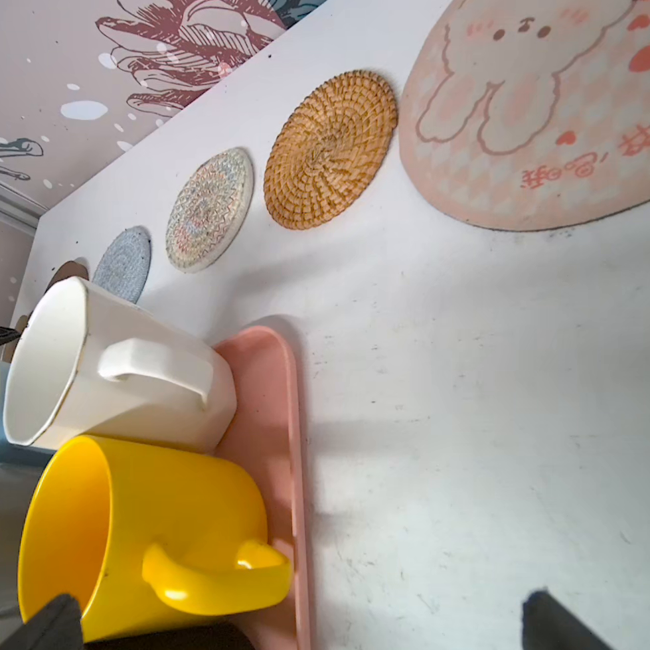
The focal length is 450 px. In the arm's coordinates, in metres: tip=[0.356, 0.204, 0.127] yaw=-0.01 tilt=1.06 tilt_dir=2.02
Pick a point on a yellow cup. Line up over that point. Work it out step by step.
Yellow cup: pixel (146, 524)
Where the gripper would land: (477, 597)
Offset right in the picture ≈ -0.100 m
Offset up in the picture ≈ 0.026 m
Picture right, in the arm's axes = (cos(yaw), sin(yaw)) = (cos(-0.01), sin(-0.01)) = (1.000, -0.010)
Picture up, in the arm's axes = (-sin(yaw), cos(yaw)) = (0.010, 1.000)
Move = offset right × picture right + offset up × picture up = -0.100 × (1.000, -0.010) + 0.026 × (0.010, 1.000) = (-0.100, 0.027) m
Goal = tip + move = (0.356, 0.204) + (-0.100, 0.027) = (0.256, 0.231) m
Distance to move = √((-0.100)² + 0.027²) = 0.104 m
Lined up already (within 0.02 m)? 0.104 ≥ 0.02, so no
